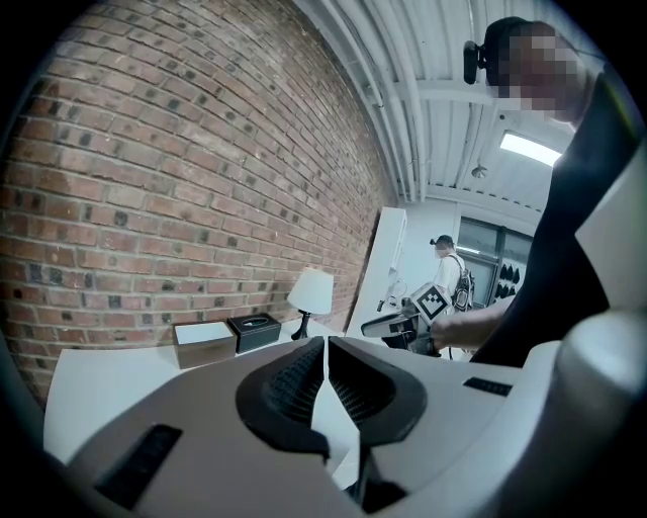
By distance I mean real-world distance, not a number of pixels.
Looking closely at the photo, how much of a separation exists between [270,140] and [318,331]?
1013 mm

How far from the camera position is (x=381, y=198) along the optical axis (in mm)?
1786

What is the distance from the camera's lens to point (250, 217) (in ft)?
1.820

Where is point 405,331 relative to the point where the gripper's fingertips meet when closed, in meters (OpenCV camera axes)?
(0.162, 0.096, 0.166)

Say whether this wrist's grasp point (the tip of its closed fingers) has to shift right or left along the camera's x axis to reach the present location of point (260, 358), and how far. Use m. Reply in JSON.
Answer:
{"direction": "left", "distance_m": 0.041}

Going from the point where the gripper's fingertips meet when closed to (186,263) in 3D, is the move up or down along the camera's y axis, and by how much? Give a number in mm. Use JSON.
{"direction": "up", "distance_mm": 39}

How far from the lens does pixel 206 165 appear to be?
371mm

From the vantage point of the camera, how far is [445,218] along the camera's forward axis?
87.60 inches

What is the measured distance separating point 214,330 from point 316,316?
0.812 metres

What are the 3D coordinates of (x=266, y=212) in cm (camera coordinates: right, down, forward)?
(-24.1, -19.5, 61.0)

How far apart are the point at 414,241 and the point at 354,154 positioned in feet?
6.498

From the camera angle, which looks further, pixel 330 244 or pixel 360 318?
pixel 360 318

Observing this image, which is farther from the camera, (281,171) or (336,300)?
(336,300)

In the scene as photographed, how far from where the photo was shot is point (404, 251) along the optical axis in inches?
96.92

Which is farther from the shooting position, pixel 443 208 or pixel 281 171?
pixel 443 208

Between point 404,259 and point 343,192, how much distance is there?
6.352ft

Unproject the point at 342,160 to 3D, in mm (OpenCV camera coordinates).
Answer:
(131, -683, 944)

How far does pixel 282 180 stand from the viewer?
0.627 m

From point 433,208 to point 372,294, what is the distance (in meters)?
2.068

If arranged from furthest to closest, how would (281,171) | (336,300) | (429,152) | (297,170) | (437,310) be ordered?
(429,152), (336,300), (297,170), (281,171), (437,310)

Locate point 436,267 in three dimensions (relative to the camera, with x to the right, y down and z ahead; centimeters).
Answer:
(186.8, 14.3, 219.1)

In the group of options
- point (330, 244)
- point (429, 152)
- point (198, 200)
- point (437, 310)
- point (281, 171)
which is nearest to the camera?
point (437, 310)

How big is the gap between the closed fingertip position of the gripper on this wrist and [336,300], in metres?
1.327

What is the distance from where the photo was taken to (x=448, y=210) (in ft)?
7.256

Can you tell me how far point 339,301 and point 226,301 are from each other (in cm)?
108.6

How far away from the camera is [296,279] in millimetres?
870

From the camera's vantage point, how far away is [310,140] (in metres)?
0.681
